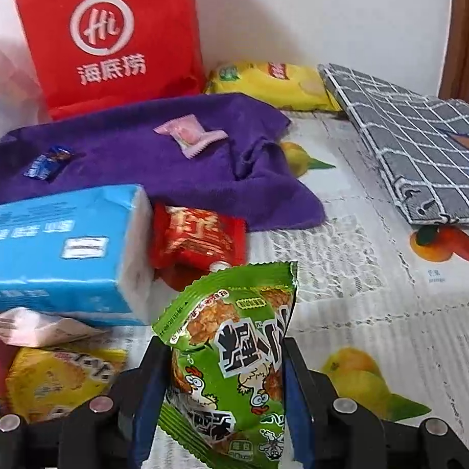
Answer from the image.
[request] Would taping a card over the right half of the image leave the grey checked cloth at <445, 166> mostly uncovered?
[reply] no
[request] If a fog effect that thickens with distance were added to this image, which of the green snack packet at <223, 329> or the yellow chips packet at <283, 85> would stay more clearly visible?
[reply] the green snack packet
